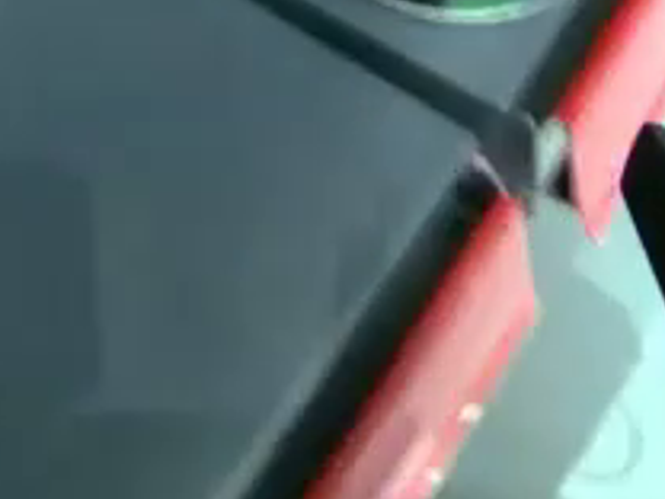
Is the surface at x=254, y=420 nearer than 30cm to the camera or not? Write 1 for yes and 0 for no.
1
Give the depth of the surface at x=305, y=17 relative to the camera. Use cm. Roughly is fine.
About 22cm.
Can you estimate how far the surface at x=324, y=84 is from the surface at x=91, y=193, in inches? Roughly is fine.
Approximately 2in.
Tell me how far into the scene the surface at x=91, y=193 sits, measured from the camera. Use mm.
Roughly 194mm from the viewpoint.
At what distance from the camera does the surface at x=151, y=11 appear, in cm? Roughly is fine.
The camera is 21cm from the surface at x=151, y=11.
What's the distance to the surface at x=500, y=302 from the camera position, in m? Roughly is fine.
The surface at x=500, y=302 sits about 0.22m away.
